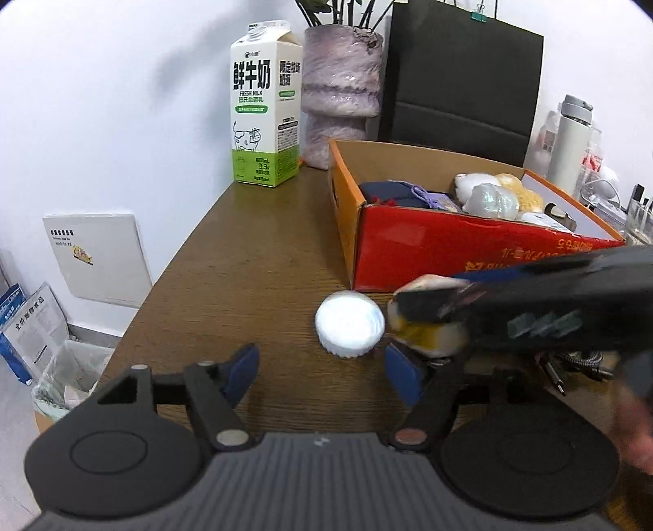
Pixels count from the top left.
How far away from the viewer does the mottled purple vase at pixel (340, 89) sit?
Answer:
~15.1 in
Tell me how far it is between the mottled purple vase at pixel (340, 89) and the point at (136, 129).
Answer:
~18.5 in
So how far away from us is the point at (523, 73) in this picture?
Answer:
~13.3 in
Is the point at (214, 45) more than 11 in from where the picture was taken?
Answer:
yes
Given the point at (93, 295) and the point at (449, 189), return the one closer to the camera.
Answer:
the point at (449, 189)
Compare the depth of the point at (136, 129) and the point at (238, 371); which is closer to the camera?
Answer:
the point at (238, 371)
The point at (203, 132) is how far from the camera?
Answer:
~21.5 in
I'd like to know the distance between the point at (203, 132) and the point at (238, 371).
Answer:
~22.9 in
